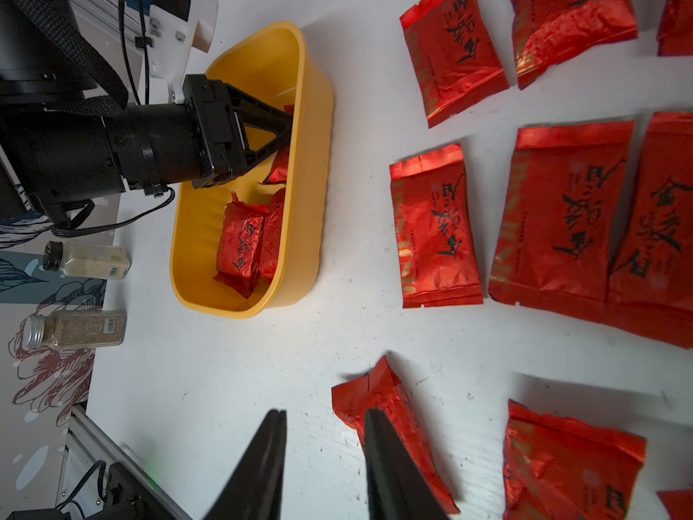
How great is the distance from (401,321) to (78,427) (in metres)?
0.652

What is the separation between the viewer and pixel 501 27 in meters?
0.222

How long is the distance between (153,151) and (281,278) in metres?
0.123

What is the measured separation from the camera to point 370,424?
8.7 cm

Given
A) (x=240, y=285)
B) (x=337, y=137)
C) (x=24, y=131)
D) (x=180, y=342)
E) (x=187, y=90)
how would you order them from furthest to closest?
(x=180, y=342) > (x=240, y=285) > (x=337, y=137) > (x=187, y=90) > (x=24, y=131)

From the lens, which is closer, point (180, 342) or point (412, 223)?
point (412, 223)

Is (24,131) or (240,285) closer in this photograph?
(24,131)

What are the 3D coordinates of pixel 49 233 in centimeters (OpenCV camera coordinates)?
(-54.9, -4.5, 48.8)

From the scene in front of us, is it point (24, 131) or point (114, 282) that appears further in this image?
point (114, 282)

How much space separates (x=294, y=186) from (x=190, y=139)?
0.083 meters

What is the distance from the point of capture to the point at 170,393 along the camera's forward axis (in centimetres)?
37.2

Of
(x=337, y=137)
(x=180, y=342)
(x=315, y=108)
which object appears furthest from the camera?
(x=180, y=342)

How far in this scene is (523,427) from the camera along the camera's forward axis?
0.171m

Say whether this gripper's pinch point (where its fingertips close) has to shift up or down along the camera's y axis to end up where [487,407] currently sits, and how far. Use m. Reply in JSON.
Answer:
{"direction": "down", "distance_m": 0.039}

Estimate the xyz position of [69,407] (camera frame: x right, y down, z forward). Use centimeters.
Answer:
(-54.1, 26.9, 52.3)

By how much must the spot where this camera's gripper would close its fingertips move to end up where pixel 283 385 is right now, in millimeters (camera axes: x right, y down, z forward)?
(-55, 63, 184)

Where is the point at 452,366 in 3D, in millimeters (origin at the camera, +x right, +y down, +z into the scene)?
(72, 69, 210)

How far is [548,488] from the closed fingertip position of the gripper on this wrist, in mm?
137

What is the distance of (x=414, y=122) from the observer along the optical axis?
245mm

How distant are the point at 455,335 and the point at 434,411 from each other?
0.172ft

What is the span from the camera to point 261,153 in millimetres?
245

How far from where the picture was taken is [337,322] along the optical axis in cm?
25.8

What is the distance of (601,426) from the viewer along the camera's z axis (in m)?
0.171

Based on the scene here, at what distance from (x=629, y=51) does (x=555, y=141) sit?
5.9 cm

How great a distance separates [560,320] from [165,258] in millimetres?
464

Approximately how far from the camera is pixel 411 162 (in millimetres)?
229

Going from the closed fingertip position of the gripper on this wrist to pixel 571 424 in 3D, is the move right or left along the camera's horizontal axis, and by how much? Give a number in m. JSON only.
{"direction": "right", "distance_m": 0.121}
